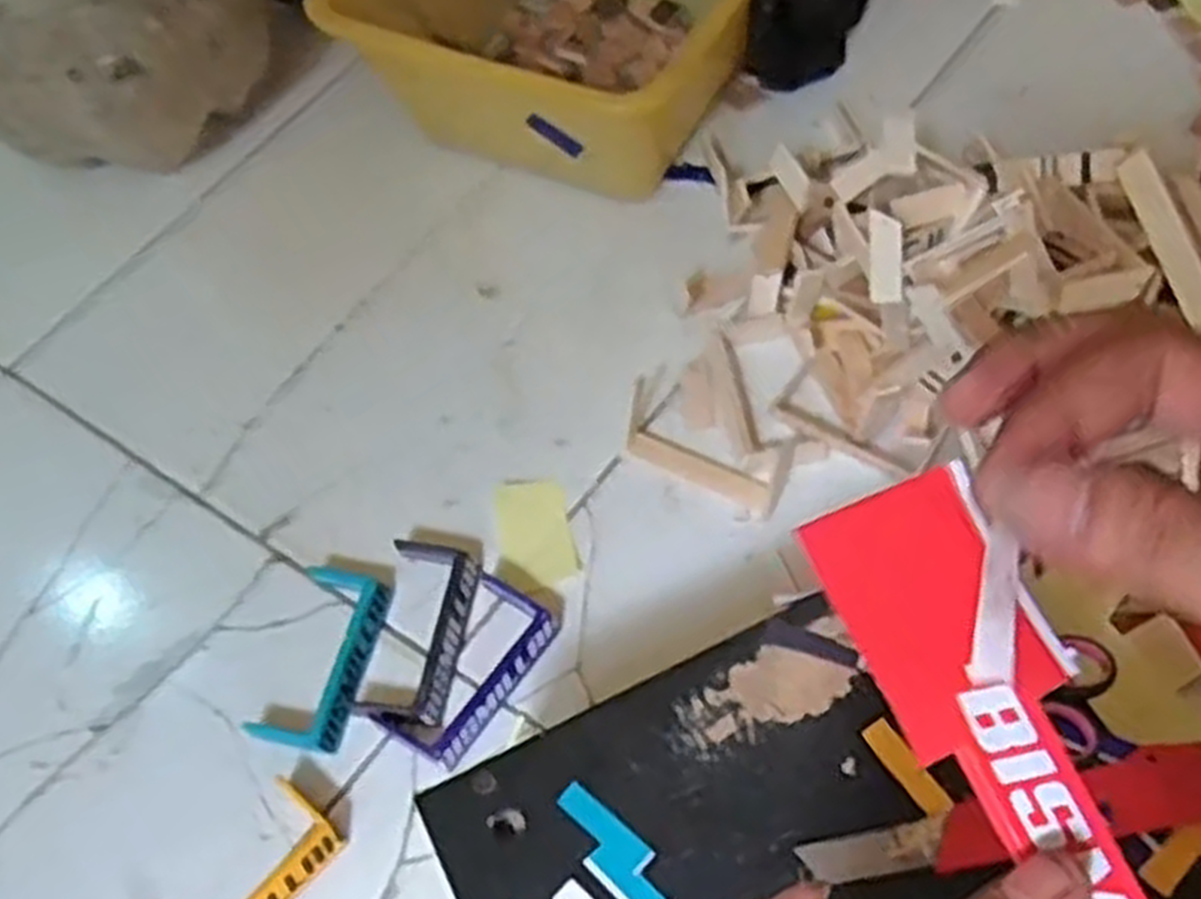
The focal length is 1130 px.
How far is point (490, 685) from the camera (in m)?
0.64
